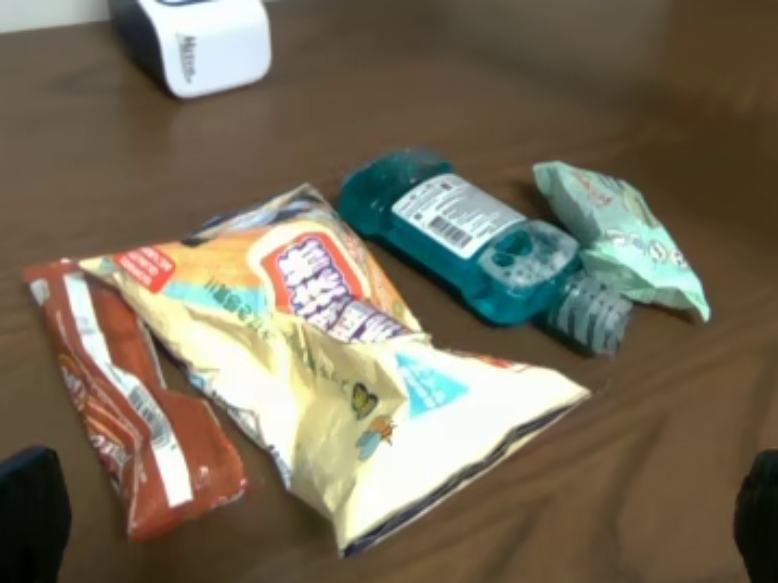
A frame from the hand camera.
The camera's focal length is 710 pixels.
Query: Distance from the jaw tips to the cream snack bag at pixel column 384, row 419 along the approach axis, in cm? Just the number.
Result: 12.1
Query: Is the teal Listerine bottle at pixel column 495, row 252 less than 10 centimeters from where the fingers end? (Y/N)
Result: N
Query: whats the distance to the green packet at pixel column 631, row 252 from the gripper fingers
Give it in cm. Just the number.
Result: 31.3
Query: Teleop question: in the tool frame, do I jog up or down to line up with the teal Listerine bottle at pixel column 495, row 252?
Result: down
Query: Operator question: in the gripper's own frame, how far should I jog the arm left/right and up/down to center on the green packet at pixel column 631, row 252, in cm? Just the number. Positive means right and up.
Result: (12.7, -10.1)
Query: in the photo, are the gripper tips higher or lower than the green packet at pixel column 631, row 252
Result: lower
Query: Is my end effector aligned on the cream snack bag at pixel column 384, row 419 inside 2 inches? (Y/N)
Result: N
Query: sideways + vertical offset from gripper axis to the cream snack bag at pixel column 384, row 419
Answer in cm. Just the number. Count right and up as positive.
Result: (-0.4, -9.1)
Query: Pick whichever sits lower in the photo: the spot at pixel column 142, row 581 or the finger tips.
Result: the spot at pixel column 142, row 581
